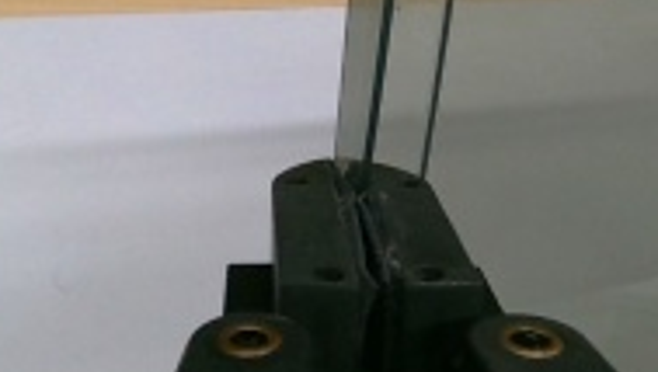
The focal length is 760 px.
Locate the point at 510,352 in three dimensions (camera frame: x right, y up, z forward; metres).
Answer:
(0.017, -0.016, 0.071)

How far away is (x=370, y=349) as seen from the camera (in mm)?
86

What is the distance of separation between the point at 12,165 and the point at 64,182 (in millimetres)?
16

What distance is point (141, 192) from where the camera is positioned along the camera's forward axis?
8.79 inches

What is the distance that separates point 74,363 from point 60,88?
3.66 inches

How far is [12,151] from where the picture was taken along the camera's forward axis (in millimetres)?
221

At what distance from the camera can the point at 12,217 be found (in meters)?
0.208

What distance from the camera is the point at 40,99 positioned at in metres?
0.234

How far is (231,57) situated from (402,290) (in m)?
0.196

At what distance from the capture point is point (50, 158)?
0.222 meters

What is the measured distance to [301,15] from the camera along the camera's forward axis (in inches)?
11.20

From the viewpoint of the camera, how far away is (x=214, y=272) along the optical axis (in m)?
0.214

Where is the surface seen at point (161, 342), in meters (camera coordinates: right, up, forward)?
(-0.045, -0.042, 0.198)

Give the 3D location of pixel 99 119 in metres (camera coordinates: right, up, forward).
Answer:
(-0.072, 0.021, 0.234)

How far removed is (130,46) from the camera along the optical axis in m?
0.255

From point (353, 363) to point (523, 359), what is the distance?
19 millimetres
